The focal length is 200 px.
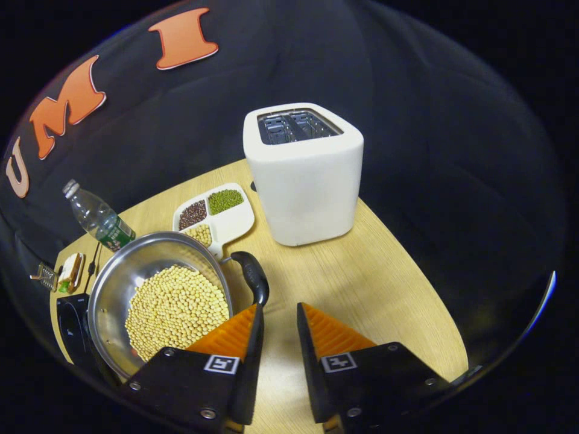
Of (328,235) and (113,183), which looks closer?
(328,235)

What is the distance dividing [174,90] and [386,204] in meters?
0.89

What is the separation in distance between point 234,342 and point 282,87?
0.59 meters

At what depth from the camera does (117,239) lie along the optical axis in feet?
0.73

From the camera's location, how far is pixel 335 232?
0.24 m

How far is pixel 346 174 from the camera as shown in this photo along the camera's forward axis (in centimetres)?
17.9

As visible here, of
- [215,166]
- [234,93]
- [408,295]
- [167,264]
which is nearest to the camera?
[408,295]

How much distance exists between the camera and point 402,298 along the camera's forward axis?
185 millimetres

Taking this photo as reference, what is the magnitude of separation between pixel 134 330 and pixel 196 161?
0.50 meters

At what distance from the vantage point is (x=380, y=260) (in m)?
0.23

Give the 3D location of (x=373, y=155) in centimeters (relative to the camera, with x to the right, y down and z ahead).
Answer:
(32.2, -26.3, 65.4)

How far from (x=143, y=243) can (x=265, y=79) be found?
0.52m

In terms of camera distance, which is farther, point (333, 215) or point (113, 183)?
point (113, 183)

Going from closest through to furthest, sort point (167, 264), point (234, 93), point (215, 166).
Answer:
point (167, 264), point (234, 93), point (215, 166)

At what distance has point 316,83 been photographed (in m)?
0.43

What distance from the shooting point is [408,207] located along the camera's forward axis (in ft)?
2.20

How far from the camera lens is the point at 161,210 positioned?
39.4 cm

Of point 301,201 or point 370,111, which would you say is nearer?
point 301,201

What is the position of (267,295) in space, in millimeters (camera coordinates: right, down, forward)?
(-19, 79, 157)

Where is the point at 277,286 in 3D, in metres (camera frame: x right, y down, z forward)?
(-0.014, 0.099, 0.227)

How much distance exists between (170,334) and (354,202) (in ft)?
1.01

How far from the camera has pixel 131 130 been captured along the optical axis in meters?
0.34

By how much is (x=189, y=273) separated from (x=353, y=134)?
0.29 metres
